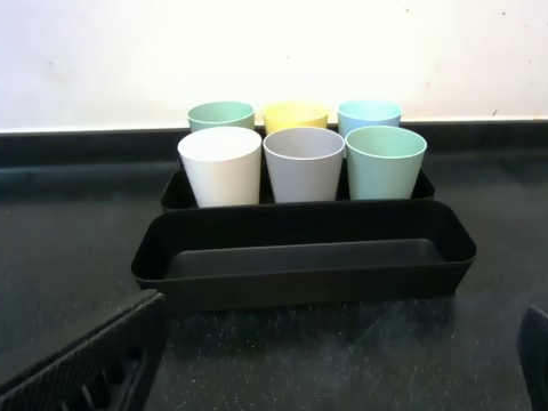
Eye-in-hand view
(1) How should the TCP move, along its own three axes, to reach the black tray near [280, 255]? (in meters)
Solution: The fingertips will meet the black tray near [280, 255] after a gripper-frame move of 0.054 m left, 0.116 m down and 0.209 m forward.
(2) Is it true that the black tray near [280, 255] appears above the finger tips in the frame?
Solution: Yes.
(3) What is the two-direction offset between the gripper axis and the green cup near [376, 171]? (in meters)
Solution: The alignment correction needed for the green cup near [376, 171] in the gripper frame is 0.031 m right and 0.046 m down.
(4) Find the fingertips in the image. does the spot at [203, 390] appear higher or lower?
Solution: The spot at [203, 390] is lower in the image.
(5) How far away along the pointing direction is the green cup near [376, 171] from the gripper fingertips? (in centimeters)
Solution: Along the gripper's pointing direction, the green cup near [376, 171] lies ahead of the fingertips by 24.1 cm.
